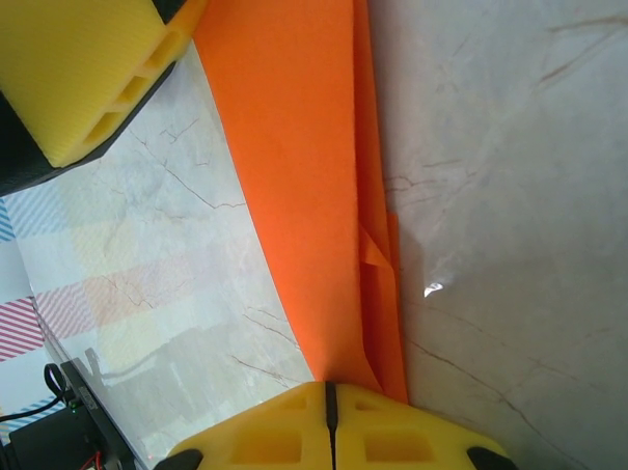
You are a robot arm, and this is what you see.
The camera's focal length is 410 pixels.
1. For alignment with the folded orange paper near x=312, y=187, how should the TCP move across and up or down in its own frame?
left: 0.004 m / up: 0.049 m
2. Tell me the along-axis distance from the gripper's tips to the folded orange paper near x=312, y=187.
0.006 m
